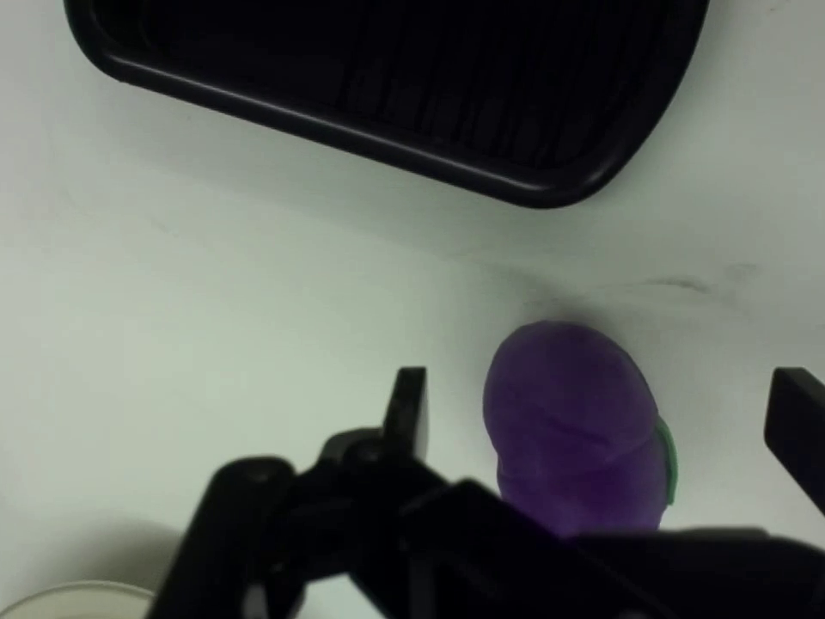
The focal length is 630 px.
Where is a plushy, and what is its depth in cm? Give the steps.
Pixel: (575, 430)
Endpoints: (492, 446), (659, 413)
Size in the image = sqrt((659 - 492)**2 + (446 - 413)**2) = 170 px
Actual size ~ 6.0 cm
Depth = focal length * actual size / size in the image = 630 * 6.0 / 170 = 22.2 cm
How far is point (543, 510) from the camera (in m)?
0.215
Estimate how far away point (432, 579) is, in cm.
9.7
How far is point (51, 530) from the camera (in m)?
0.306
